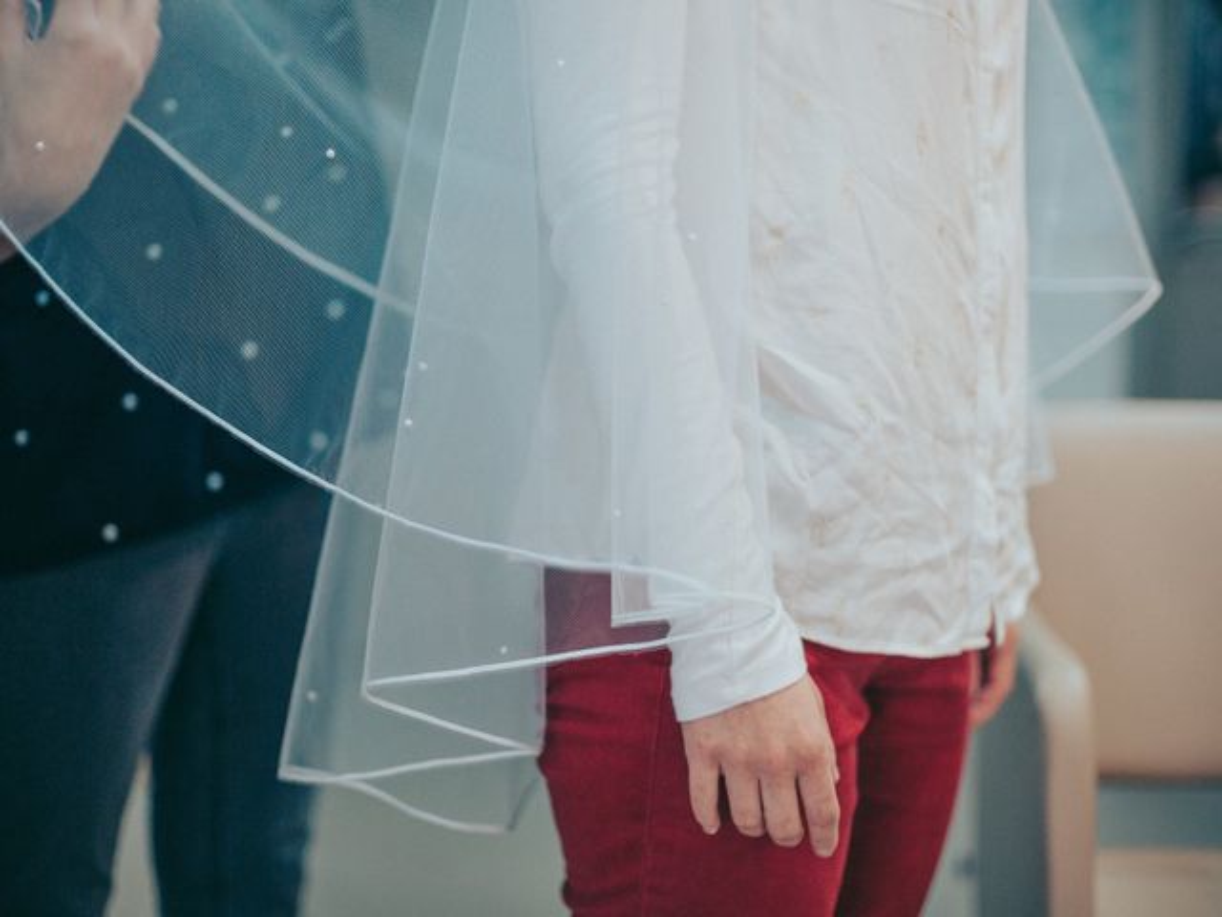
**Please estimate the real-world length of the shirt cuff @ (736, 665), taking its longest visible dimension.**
~3.5 in

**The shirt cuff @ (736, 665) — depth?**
~44.4 in

